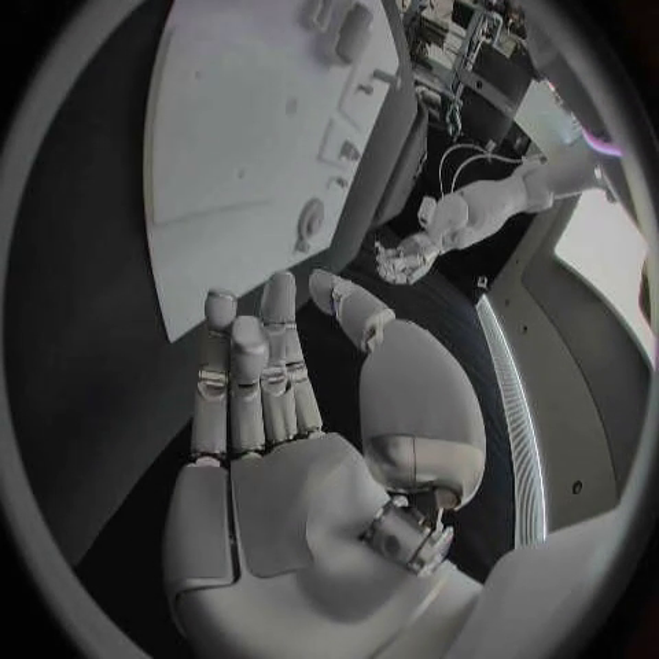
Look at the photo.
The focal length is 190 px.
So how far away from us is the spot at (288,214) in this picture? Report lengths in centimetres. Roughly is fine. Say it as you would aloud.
twenty-four centimetres
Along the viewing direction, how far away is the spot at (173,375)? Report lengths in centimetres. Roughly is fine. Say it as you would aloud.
nineteen centimetres
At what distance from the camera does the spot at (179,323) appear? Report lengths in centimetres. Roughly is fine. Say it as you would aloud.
sixteen centimetres
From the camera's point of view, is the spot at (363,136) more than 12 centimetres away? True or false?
true
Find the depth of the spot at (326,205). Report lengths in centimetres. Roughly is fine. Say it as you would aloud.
thirty-two centimetres
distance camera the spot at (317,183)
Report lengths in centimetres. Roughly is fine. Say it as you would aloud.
twenty-five centimetres
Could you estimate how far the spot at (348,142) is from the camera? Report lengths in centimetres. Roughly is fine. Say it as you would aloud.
twenty-three centimetres
